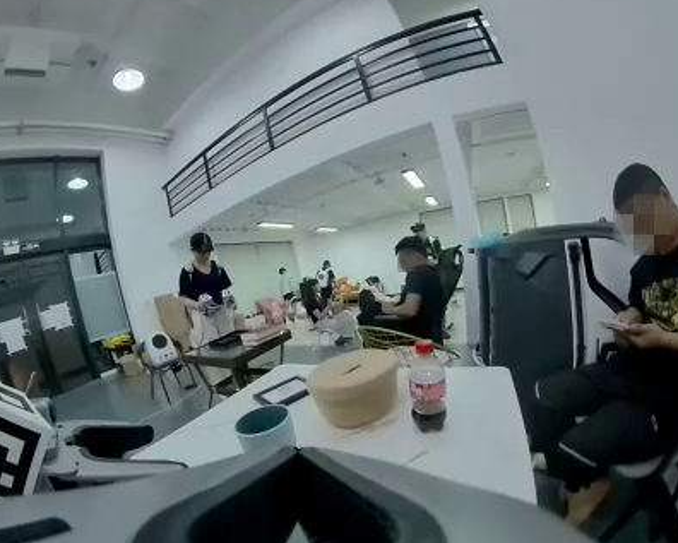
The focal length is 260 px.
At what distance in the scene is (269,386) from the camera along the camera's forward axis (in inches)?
26.51

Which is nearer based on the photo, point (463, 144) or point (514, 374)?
point (514, 374)

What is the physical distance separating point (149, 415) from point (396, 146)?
4429 millimetres

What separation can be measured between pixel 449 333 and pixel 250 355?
110.44 inches

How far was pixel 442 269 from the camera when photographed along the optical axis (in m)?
1.96

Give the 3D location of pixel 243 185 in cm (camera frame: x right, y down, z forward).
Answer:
(-143.0, -137.6, 387.7)

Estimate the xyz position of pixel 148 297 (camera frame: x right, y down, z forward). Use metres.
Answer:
(-3.745, 0.371, 4.281)

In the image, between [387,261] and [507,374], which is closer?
[507,374]

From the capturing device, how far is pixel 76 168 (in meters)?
3.59

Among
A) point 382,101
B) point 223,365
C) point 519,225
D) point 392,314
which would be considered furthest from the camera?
point 519,225

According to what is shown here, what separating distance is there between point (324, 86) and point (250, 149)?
1.46m

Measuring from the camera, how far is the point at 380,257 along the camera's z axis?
19.476 ft

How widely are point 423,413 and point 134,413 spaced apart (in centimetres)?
308.7

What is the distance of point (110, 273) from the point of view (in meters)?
3.91

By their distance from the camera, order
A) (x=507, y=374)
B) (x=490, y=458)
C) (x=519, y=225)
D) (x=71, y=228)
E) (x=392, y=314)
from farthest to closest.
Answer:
(x=519, y=225) > (x=71, y=228) > (x=392, y=314) > (x=507, y=374) > (x=490, y=458)

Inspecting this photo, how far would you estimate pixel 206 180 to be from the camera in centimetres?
438.8

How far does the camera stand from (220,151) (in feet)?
13.48

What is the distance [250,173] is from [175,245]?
104.68 inches

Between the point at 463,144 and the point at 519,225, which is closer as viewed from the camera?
the point at 463,144

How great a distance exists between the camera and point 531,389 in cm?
102.1

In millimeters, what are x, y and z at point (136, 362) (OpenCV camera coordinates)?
(-3463, 1439, 3414)

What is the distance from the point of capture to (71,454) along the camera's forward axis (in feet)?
0.32

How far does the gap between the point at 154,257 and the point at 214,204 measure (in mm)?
1843
